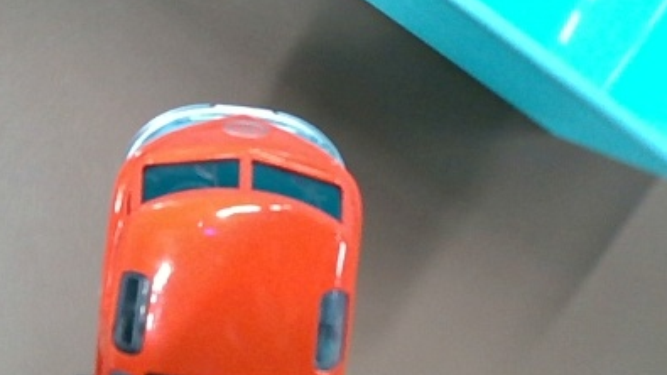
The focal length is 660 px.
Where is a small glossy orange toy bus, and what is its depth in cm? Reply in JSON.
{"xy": [237, 206], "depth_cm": 10.5}
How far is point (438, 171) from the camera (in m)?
0.265
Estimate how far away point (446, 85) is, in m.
0.260
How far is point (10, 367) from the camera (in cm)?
26.7
